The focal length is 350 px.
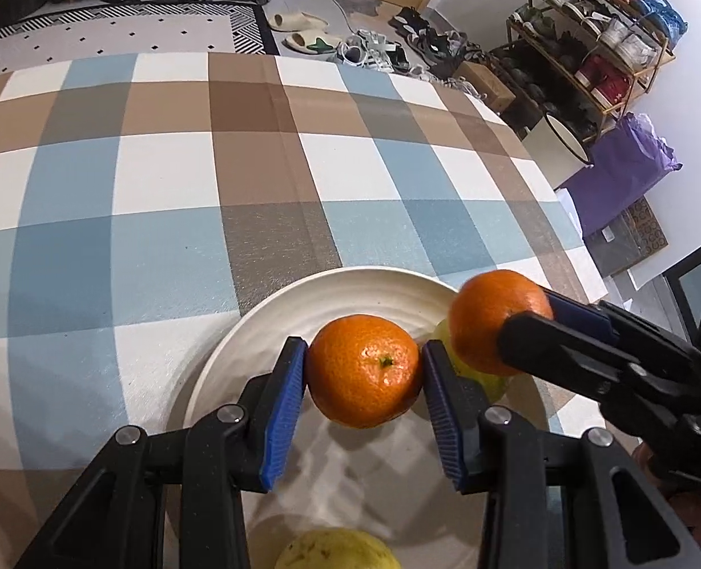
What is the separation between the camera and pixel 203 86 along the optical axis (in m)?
0.222

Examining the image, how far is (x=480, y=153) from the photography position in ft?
1.096

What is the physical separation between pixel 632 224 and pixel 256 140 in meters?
1.494

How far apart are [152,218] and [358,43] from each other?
44.47 inches

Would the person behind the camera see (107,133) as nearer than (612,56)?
Yes

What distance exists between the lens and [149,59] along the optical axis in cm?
21.2

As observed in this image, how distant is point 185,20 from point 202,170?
1254 mm

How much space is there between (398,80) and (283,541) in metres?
0.409

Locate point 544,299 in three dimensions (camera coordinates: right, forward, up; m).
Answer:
(0.070, 0.113, -0.007)

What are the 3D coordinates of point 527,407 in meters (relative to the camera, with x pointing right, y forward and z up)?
(0.107, 0.187, -0.078)

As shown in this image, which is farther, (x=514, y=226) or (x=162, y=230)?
(x=514, y=226)

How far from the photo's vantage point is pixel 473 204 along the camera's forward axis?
0.285 m

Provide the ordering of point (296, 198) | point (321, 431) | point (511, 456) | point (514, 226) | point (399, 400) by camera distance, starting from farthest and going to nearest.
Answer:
point (514, 226) → point (296, 198) → point (321, 431) → point (399, 400) → point (511, 456)

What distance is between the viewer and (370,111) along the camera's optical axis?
287mm

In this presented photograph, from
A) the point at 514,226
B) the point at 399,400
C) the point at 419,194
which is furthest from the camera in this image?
the point at 514,226

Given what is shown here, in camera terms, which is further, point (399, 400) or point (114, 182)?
point (114, 182)

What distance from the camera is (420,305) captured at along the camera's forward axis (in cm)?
18.9

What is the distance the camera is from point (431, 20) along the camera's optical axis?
1.740 meters

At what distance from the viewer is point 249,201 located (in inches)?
7.77

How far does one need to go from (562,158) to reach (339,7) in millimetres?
1330

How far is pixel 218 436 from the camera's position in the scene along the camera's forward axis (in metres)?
0.072

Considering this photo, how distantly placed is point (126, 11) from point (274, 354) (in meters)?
1.504

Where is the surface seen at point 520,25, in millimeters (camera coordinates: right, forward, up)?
(733, 1079, 1112)
